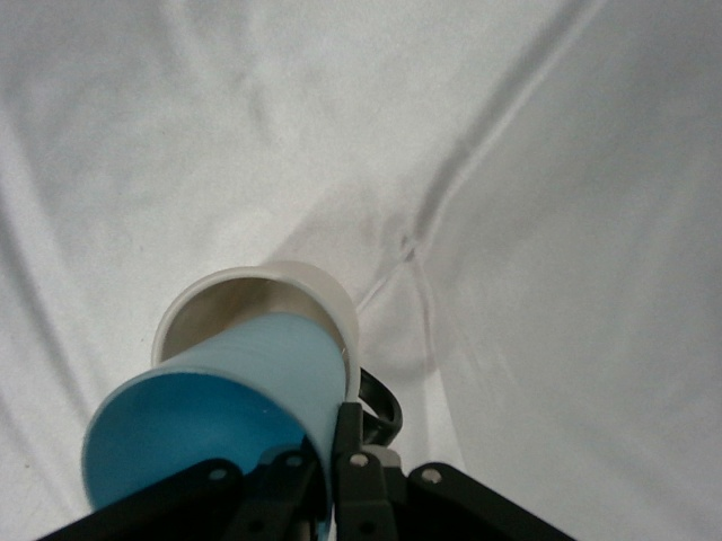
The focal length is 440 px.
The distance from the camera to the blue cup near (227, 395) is 19.2 centimeters.
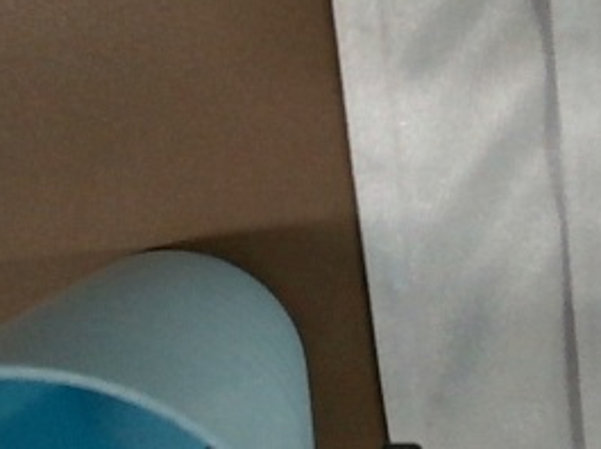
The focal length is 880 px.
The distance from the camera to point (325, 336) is 19.8 centimeters.
